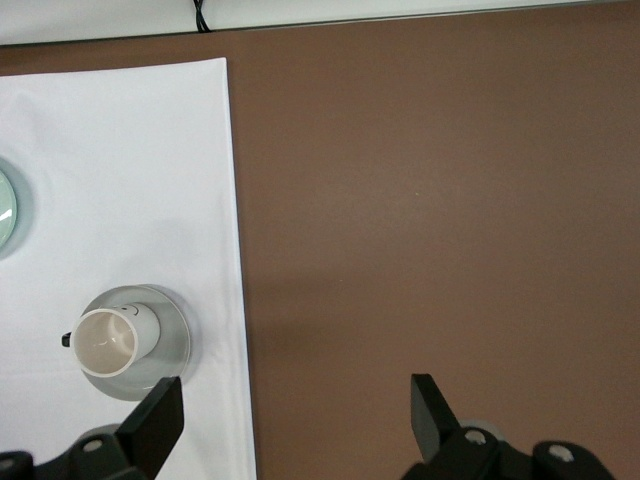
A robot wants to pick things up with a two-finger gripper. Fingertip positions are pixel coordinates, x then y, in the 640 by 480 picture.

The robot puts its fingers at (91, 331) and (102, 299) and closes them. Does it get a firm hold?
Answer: No

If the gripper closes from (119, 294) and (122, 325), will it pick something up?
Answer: Yes

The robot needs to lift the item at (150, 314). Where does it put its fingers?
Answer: [[121, 293], [121, 327]]

